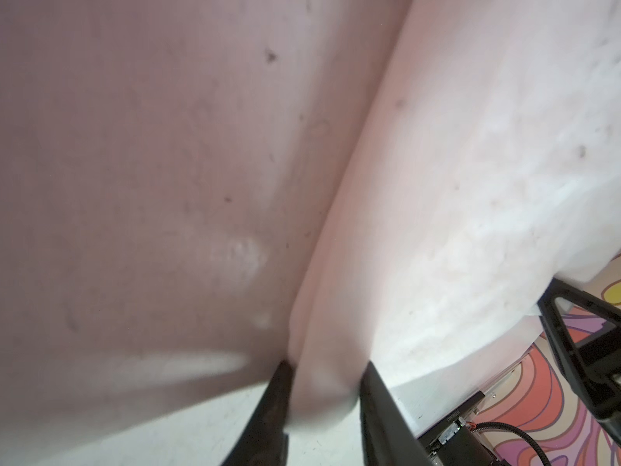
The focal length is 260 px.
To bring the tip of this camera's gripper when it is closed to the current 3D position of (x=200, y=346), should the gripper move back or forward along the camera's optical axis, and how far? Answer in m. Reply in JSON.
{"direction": "back", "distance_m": 0.025}

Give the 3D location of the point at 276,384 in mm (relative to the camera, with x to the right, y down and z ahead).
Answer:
(-10, 43, 81)

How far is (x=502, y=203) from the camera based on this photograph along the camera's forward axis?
0.229 feet

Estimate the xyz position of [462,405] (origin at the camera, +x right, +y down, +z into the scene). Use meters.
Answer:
(0.243, 0.256, 0.406)

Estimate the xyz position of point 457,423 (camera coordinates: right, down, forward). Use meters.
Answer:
(0.223, 0.269, 0.385)

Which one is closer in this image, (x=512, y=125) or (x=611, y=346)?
(x=512, y=125)

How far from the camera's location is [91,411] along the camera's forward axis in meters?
0.07

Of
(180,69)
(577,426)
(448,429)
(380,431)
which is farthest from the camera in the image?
(577,426)

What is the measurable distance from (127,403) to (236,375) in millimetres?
27

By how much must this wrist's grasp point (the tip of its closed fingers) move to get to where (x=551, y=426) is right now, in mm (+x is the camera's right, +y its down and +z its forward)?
(509, 337, 436)

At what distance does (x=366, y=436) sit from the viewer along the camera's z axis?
7.9cm

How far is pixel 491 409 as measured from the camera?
25.07 inches

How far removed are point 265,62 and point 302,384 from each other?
0.260ft

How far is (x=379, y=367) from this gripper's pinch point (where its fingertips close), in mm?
24

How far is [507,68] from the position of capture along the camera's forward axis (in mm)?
47

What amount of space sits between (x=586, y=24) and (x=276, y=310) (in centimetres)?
9.3

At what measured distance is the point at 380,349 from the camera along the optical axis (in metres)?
0.10

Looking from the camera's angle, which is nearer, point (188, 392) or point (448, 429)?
point (188, 392)

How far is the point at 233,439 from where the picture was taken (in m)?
0.10

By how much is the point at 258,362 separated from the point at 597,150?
4.88 inches

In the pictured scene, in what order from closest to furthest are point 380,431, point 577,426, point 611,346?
point 380,431
point 611,346
point 577,426

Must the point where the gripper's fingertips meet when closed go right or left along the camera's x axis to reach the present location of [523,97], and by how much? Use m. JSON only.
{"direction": "right", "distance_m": 0.040}

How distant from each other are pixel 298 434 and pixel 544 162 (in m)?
0.11

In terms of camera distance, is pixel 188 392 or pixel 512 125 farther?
pixel 188 392

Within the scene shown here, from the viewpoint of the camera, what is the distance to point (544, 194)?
0.08 meters

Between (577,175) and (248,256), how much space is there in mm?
104

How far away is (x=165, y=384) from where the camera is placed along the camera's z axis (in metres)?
0.07
